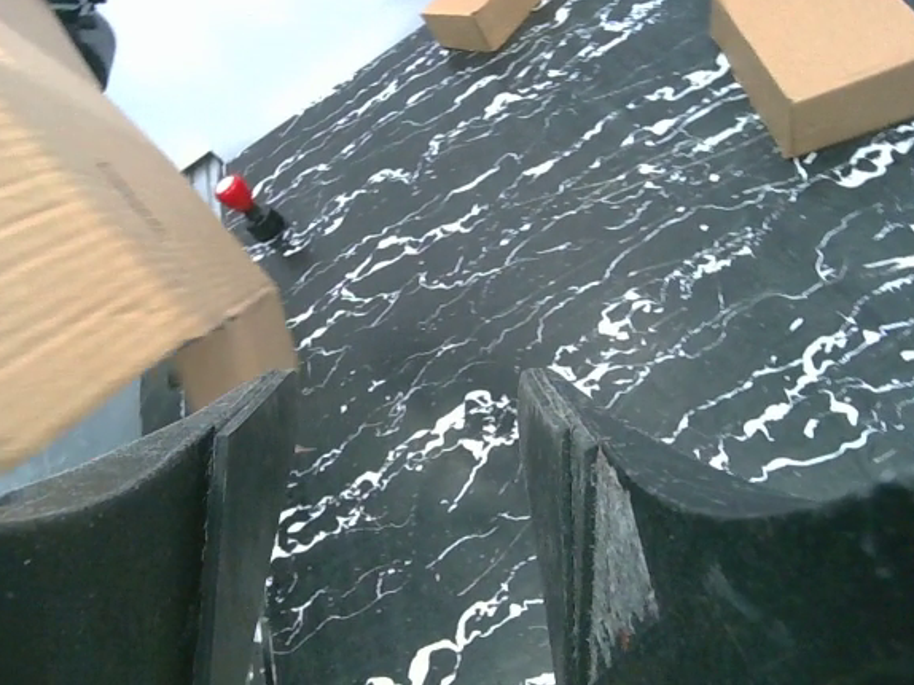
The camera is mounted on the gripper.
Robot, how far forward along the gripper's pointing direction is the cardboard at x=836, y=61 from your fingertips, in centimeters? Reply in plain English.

The approach-axis offset between the TCP and the cardboard at x=836, y=61 is 31.0 cm.

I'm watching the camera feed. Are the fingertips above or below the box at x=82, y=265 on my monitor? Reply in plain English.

The fingertips appear below the box at x=82, y=265 in the camera image.

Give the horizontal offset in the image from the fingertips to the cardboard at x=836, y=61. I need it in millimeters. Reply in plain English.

The lateral shift required before the jaws line up with the cardboard at x=836, y=61 is 283 mm to the right.

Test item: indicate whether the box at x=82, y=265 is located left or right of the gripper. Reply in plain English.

Relative to the gripper, the box at x=82, y=265 is on the left.

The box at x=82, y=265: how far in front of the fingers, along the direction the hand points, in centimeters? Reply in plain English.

The forward offset of the box at x=82, y=265 from the gripper's fingertips along the gripper's axis is 3.2 cm.

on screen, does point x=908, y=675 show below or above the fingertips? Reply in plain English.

Point x=908, y=675 appears below the fingertips in the picture.

